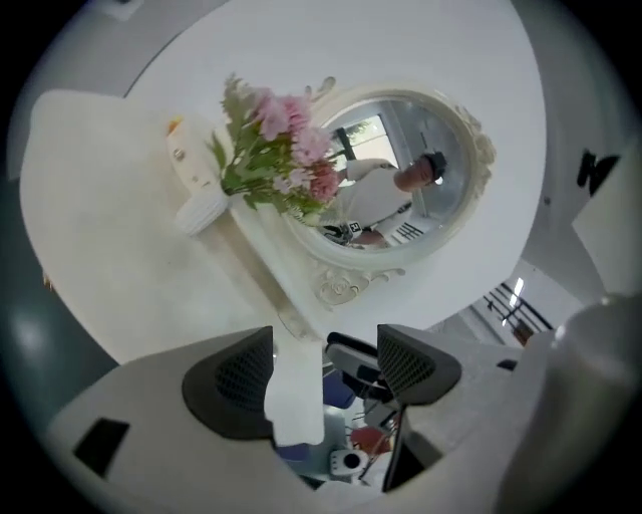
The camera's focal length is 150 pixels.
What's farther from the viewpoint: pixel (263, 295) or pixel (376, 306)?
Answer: pixel (376, 306)
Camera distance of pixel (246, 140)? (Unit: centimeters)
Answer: 15.2 centimeters
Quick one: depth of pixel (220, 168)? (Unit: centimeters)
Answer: 18.4 centimeters
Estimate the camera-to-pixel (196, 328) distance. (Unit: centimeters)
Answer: 18.6 centimeters
